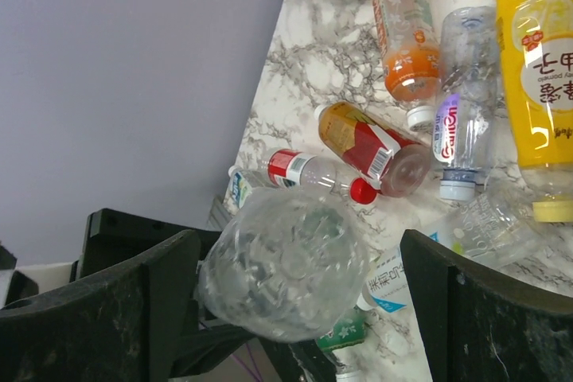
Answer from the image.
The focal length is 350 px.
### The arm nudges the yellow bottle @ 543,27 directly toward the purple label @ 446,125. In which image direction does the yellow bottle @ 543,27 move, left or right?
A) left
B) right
A)

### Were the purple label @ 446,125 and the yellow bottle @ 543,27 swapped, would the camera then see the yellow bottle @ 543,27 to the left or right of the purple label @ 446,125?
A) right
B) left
B)

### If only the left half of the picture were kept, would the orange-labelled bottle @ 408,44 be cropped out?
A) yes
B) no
A)

